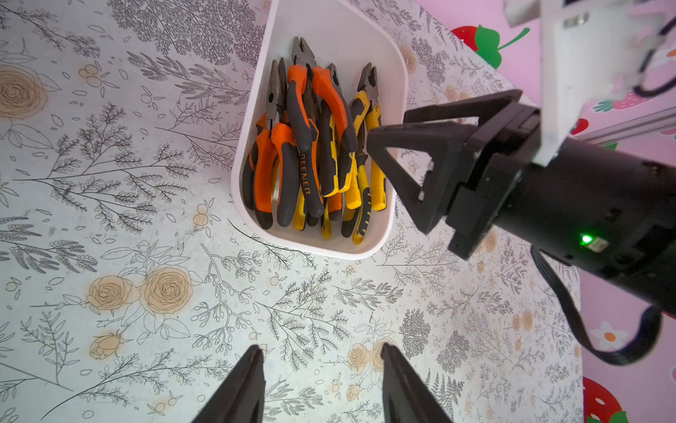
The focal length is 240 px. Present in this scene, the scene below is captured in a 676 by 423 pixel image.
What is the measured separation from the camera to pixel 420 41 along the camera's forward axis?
395 millimetres

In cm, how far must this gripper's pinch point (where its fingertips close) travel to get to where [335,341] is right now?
20.1

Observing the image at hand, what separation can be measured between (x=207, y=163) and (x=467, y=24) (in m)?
0.501

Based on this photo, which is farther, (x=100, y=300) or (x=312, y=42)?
(x=312, y=42)

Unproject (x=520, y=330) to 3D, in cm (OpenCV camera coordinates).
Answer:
(34.8, 19.0, 43.1)

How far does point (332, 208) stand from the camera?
0.250 meters

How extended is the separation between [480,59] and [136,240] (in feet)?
2.033

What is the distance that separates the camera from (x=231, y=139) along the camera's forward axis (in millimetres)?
250

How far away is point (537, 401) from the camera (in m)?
0.435

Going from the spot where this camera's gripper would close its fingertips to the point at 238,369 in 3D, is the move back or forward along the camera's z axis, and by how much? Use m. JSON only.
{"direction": "back", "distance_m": 0.017}

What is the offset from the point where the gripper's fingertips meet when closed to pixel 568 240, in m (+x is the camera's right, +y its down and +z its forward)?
(0.113, -0.041, 0.016)

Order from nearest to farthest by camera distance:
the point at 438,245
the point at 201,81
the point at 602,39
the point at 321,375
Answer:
the point at 602,39 → the point at 201,81 → the point at 321,375 → the point at 438,245

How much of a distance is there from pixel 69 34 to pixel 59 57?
2.2 cm

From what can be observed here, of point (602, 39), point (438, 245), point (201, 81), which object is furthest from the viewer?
point (438, 245)

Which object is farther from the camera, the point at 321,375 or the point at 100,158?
the point at 321,375

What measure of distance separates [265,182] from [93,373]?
0.199 m

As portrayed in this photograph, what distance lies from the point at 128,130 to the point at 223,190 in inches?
3.60

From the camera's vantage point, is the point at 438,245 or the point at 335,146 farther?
the point at 438,245

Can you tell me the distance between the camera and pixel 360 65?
28.0 cm

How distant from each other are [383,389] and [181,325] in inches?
8.02

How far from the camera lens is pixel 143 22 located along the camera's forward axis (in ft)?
0.741

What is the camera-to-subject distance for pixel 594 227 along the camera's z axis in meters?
0.105

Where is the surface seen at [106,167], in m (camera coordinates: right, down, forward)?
(-0.193, -0.042, 0.204)

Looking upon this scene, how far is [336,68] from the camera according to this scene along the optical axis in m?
0.283

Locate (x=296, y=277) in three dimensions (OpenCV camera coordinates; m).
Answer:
(-0.037, 0.061, 0.267)

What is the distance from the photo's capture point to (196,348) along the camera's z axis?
0.723 feet

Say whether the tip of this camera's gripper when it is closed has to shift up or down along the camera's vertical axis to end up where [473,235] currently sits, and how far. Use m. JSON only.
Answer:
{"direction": "up", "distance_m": 0.042}
